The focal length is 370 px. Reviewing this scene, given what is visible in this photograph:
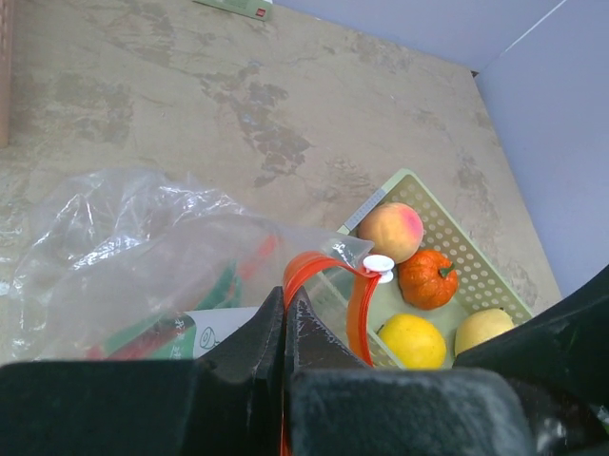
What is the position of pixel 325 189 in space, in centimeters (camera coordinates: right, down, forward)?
(2.2, -5.6, 50.0)

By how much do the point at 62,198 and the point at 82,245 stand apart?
0.163 feet

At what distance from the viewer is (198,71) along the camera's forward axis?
47.1 centimetres

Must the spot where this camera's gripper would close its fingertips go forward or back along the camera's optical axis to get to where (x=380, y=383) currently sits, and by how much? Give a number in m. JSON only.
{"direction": "back", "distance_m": 0.116}

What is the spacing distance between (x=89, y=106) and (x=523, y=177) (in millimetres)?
794

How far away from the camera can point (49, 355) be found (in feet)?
0.940

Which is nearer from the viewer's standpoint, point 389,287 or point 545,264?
point 389,287

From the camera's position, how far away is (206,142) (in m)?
0.439

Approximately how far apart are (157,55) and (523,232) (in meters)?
0.678

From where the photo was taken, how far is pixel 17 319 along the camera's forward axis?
293 mm

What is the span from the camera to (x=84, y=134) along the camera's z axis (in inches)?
14.71

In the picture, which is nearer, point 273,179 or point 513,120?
point 273,179

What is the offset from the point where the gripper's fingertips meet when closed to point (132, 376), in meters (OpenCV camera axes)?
(-0.007, -0.012, -0.116)

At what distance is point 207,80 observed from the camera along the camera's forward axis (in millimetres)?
474

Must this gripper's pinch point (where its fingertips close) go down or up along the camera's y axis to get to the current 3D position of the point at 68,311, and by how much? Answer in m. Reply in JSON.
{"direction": "down", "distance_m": 0.042}

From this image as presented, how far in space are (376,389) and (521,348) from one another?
0.580 ft

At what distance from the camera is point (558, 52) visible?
2.387 ft

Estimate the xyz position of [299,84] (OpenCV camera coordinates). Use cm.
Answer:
(-1.5, -22.0, 55.1)

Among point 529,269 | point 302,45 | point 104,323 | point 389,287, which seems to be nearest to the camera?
point 104,323

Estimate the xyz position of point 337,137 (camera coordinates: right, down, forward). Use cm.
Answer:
(4.1, -14.0, 54.9)

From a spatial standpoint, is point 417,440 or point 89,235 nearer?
point 417,440

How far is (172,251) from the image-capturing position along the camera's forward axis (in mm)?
365

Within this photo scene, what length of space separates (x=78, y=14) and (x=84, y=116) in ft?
0.455

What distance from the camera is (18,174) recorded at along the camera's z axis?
1.091 feet

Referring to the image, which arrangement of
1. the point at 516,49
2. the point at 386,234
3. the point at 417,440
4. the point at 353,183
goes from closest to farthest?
the point at 417,440
the point at 386,234
the point at 353,183
the point at 516,49

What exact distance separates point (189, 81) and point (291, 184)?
0.594 feet

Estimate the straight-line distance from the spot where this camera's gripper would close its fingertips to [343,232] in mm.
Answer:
240
